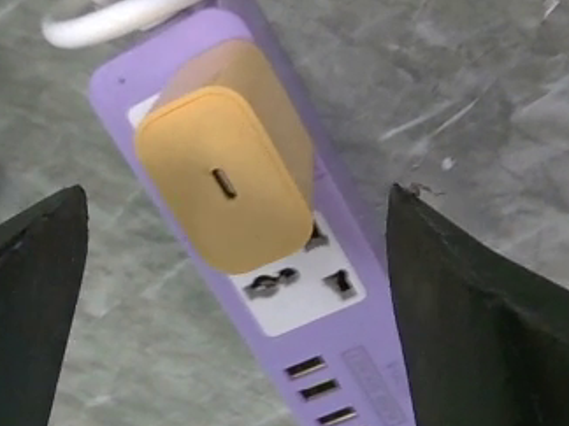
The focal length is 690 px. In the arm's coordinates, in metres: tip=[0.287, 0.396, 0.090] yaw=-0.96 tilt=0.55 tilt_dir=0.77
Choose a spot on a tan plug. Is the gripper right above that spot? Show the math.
Tan plug: at (222, 144)
Where the gripper would land: (233, 204)
Offset right in the image ≈ -0.002 m
Offset up in the image ≈ 0.014 m
Image right, in the arm's axes = (cos(yaw), sin(yaw)) = (cos(-0.96), sin(-0.96)) = (0.574, -0.819)
Image up, in the arm's axes = (-sin(yaw), cos(yaw)) = (0.819, 0.574)
Move = offset right * image right + offset up * image up = -0.002 * (0.574, -0.819) + 0.014 * (0.819, 0.574) = (0.010, 0.010) m
Target = tip + move = (0.287, 0.396) + (0.010, 0.010) = (0.297, 0.406) m
Distance to move = sqrt(0.010^2 + 0.010^2) = 0.014 m
Lined up (within 0.02 m)? 0.014 < 0.02, so yes
